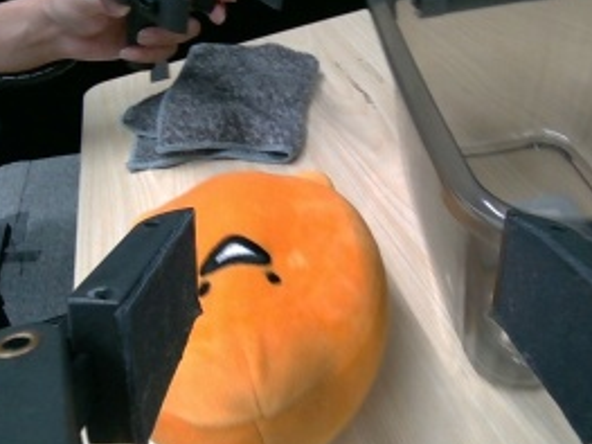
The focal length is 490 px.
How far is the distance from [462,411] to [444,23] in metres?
0.234

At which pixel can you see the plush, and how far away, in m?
(273, 316), 0.167 m

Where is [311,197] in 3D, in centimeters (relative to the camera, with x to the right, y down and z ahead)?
(0.7, -1.1, 22.1)

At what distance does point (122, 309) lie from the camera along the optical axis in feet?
0.220

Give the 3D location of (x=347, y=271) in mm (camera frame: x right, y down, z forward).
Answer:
(20, 19, 193)

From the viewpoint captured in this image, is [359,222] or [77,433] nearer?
[77,433]

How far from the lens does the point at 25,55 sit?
0.401 meters

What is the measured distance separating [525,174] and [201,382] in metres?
0.276

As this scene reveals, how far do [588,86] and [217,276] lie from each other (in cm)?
29.9

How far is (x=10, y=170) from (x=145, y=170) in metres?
1.566

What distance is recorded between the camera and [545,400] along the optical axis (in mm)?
231

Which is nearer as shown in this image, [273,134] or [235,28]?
[273,134]

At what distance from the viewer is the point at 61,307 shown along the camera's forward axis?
1217 mm

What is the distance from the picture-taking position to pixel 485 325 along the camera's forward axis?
0.682 ft

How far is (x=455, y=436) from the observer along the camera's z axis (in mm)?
226

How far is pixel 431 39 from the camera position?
12.57 inches

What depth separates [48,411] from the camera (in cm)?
5.3

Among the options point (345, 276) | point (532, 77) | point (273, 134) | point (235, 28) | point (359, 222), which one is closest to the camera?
point (345, 276)
